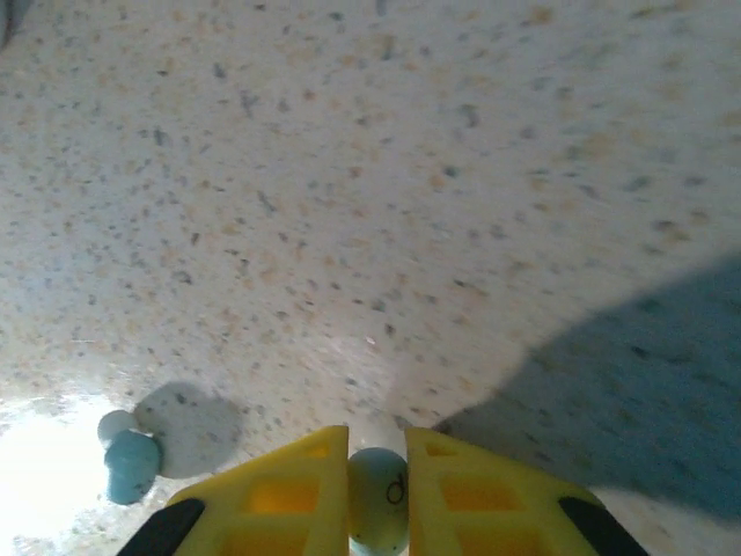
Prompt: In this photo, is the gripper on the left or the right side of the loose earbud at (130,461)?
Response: right

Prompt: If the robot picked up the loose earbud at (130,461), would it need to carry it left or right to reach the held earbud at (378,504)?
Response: right

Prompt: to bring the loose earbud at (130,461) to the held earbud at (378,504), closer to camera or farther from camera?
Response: closer

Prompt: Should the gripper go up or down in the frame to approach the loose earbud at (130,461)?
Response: down

